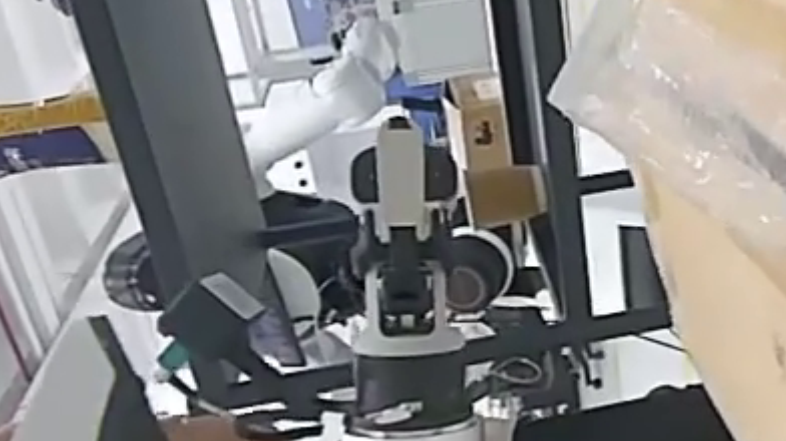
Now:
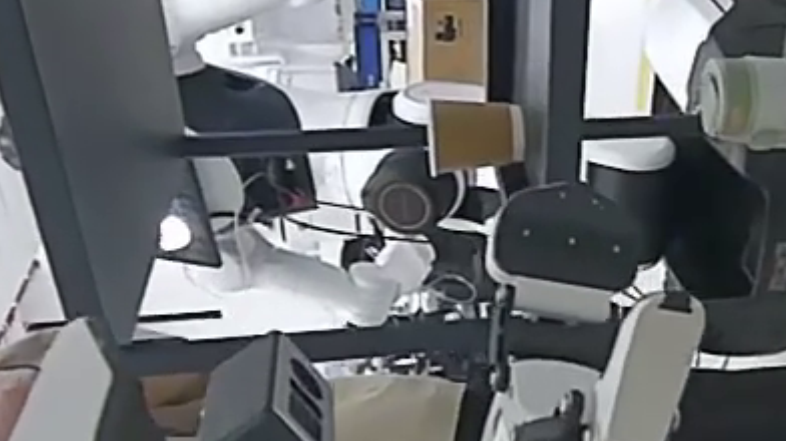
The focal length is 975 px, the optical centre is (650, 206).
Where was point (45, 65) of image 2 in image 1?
[165, 177]
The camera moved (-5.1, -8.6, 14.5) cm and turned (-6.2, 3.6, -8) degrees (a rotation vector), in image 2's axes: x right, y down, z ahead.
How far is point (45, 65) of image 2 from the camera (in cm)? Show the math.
Same point in image 1: (165, 177)
Lens distortion: too large to triangulate
Estimated depth ≈ 55.6 cm
